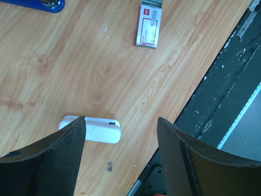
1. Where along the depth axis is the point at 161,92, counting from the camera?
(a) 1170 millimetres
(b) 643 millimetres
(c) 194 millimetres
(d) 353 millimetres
d
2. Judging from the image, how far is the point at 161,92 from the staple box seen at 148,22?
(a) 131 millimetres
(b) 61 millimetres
a
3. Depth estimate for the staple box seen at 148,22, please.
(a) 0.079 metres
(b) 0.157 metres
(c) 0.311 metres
c
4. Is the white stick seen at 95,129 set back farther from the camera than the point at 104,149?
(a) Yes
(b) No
b
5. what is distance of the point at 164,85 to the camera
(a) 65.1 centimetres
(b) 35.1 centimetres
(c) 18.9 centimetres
b
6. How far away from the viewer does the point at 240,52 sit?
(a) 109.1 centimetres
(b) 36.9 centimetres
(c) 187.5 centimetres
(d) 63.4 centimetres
b
